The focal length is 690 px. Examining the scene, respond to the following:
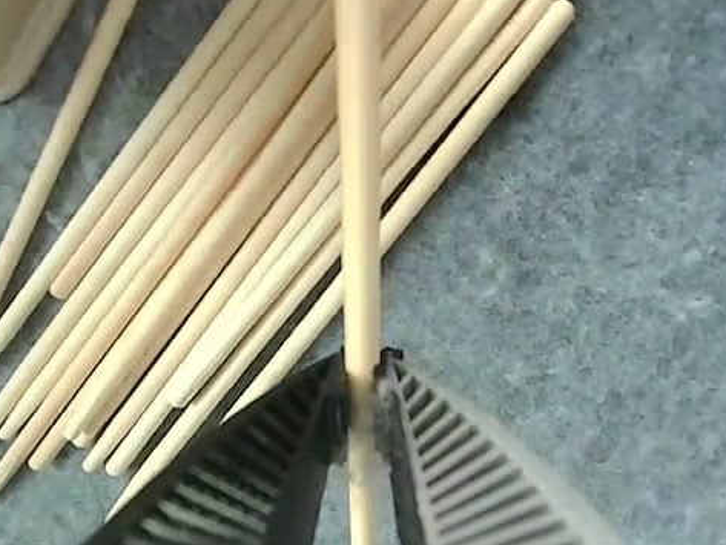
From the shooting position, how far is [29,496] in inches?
8.32

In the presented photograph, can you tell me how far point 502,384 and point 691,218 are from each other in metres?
0.058

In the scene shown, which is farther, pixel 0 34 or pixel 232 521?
pixel 0 34

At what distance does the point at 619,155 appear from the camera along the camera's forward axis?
154 millimetres

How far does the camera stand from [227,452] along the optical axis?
0.328ft

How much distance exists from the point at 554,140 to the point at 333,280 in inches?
2.50

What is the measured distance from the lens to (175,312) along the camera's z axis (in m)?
0.185

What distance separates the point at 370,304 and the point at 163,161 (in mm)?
85

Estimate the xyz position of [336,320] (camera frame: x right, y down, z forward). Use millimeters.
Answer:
(-7, 12, 179)

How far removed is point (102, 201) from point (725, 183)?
0.148 metres

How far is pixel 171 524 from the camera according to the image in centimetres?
8.7

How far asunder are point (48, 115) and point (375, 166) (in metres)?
0.119

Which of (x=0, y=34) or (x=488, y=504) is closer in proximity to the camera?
(x=488, y=504)

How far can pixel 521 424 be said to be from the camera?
171 mm

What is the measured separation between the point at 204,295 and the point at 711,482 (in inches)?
5.27

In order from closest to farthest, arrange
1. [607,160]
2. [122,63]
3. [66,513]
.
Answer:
[607,160] → [122,63] → [66,513]

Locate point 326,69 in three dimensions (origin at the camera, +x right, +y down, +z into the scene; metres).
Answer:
(-0.008, -0.046, 0.157)

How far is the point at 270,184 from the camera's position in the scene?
0.169 metres

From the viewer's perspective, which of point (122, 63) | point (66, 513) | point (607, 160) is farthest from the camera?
point (66, 513)

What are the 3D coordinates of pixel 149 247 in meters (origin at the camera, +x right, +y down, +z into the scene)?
(-0.055, -0.006, 0.180)

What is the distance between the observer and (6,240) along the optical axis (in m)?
0.190

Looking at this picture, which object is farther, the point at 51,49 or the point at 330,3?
the point at 51,49

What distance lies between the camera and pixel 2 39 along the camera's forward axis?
6.57 inches
